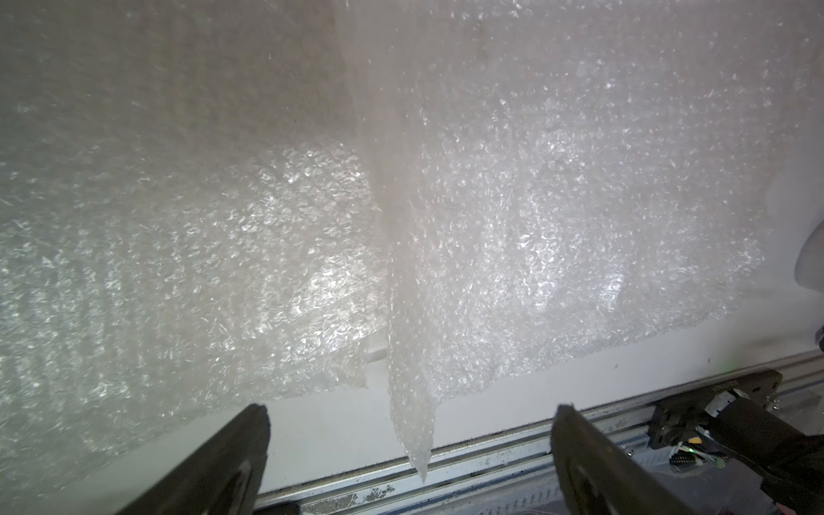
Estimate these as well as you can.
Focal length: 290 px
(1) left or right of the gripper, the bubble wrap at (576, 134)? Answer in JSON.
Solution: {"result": "right"}
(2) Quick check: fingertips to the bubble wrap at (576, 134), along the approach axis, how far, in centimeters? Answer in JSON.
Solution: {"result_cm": 15.9}
